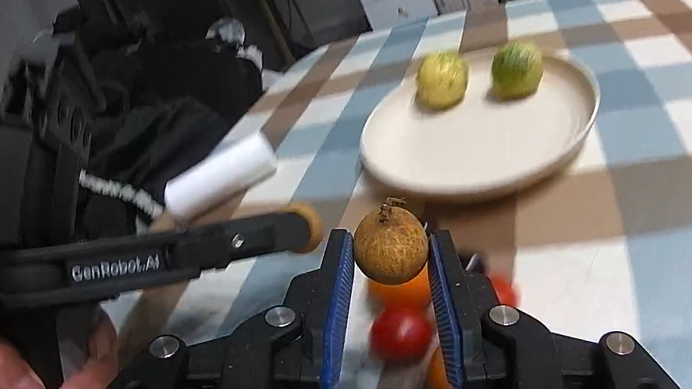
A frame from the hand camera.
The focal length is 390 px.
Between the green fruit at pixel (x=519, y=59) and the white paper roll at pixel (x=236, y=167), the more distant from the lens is the white paper roll.
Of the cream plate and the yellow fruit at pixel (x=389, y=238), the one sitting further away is the cream plate.
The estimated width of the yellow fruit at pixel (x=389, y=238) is 0.9in.
